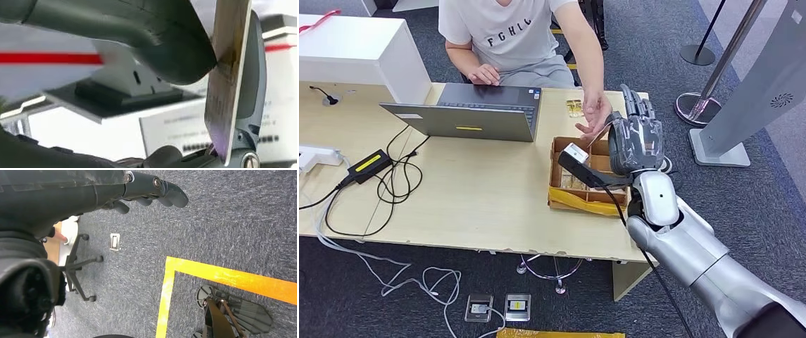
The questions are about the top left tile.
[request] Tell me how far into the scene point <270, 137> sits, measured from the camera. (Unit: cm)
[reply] Around 469.0 centimetres.
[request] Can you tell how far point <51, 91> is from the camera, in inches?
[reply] It's about 52.5 inches away.
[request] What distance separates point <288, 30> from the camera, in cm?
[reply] 478.8 centimetres or so.
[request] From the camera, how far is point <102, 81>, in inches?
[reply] Roughly 52.1 inches.
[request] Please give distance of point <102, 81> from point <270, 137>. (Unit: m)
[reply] ~3.842 metres
